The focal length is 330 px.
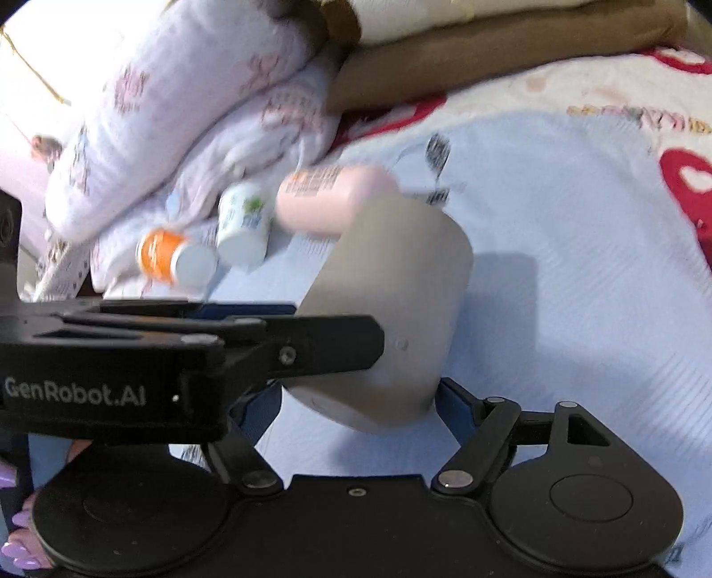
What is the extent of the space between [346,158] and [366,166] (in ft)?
0.649

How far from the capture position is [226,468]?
5.8 centimetres

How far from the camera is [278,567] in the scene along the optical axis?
36 mm

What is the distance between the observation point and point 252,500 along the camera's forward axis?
0.051m

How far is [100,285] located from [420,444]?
2.665 feet

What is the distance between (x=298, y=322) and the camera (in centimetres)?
8.9

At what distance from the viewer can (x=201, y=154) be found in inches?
16.43

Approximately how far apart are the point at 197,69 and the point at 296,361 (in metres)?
0.428

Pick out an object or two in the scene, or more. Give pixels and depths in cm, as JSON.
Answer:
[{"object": "orange bottle", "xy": [171, 255], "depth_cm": 35.9}]

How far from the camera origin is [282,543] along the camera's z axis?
0.135 feet

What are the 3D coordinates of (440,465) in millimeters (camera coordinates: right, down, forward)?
(44, 82, 155)

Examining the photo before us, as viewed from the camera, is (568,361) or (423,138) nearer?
(568,361)

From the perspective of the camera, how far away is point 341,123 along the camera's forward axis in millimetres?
504

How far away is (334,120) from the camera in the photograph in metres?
0.461

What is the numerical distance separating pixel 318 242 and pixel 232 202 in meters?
0.117

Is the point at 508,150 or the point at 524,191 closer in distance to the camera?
the point at 524,191

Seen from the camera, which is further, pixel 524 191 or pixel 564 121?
pixel 564 121

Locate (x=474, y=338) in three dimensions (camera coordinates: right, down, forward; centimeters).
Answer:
(7.0, 1.7, 18.6)
